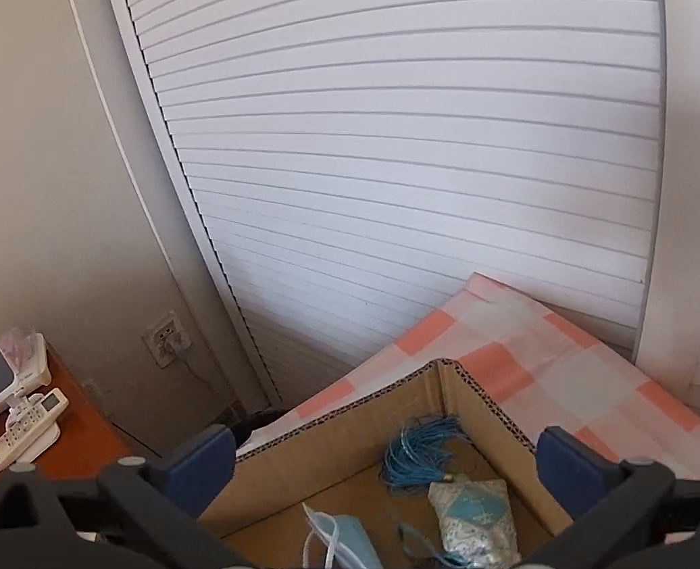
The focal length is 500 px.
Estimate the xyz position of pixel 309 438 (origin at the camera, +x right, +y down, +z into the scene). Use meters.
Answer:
(-0.025, 0.092, 0.291)

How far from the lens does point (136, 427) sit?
36.72 inches

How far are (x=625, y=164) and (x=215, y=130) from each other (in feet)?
1.751

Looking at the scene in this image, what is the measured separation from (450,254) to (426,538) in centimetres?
29.9

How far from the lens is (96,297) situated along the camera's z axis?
813mm

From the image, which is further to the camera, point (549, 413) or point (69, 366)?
point (69, 366)

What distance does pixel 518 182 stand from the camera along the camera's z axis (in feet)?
1.303

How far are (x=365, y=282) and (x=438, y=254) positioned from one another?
0.140 meters

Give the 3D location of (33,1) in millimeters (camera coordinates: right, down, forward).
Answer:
(-499, -445, 577)

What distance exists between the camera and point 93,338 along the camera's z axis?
82.6cm

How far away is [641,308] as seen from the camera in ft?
1.103

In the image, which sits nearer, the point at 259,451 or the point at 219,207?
the point at 259,451

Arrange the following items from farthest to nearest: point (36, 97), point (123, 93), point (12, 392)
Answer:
1. point (123, 93)
2. point (36, 97)
3. point (12, 392)

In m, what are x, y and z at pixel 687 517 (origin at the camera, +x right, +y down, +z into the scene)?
(0.062, 0.042, 0.070)

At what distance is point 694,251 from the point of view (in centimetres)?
27.6

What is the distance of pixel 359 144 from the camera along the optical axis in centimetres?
49.8

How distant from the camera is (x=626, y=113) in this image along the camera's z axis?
0.973ft

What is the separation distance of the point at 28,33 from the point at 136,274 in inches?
18.58

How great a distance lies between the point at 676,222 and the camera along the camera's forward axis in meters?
0.276

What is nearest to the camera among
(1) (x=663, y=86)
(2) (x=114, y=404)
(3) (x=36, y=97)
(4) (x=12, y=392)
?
(1) (x=663, y=86)

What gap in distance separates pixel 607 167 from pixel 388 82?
0.205 meters

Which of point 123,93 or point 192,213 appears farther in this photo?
point 192,213

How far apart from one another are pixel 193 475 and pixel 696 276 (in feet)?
1.067
